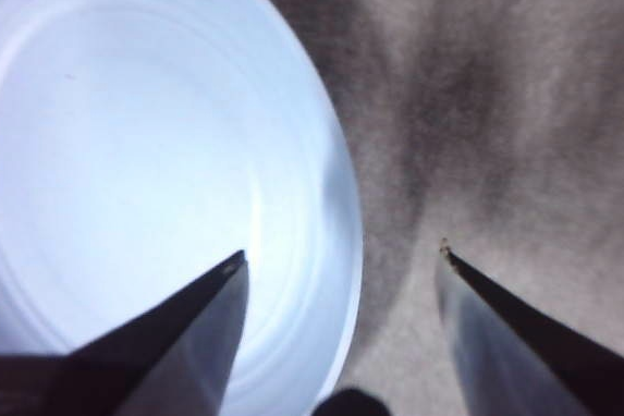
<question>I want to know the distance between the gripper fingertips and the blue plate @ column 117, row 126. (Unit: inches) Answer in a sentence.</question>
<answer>The fingertips are 4.4 in from the blue plate @ column 117, row 126.</answer>
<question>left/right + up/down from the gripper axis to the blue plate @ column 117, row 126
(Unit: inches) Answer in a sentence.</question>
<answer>The in-plane displacement from the gripper axis to the blue plate @ column 117, row 126 amounts to 3.3 in to the left and 0.8 in up.</answer>
